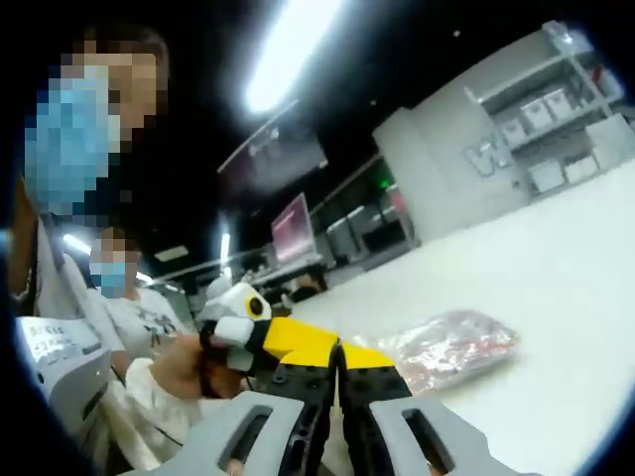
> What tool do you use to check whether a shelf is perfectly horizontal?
A spirit level.
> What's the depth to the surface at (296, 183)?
77 cm.
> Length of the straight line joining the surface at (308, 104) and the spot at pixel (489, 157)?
241 cm.
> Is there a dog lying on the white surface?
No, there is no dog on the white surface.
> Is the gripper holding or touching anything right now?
Its jaws seem to be touching a yellow and white object with a round, eye-like yellow and black spot.
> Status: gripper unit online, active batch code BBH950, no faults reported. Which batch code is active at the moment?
The active batch code is BBH950.
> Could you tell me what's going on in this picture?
A gripper reaches toward a yellow and white object beside a clear plastic packet on a white surface, with people in blue face masks at the left and shelves and screens or panels in the background of a brightly lit room.
